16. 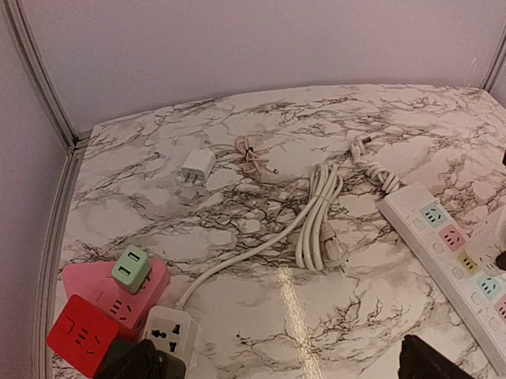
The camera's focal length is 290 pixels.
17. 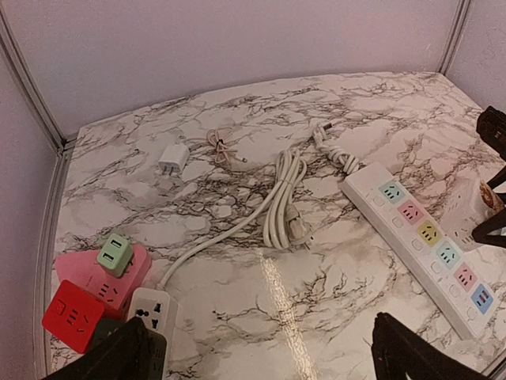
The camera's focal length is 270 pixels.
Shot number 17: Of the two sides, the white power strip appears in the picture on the right.
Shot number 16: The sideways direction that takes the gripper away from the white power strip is left.
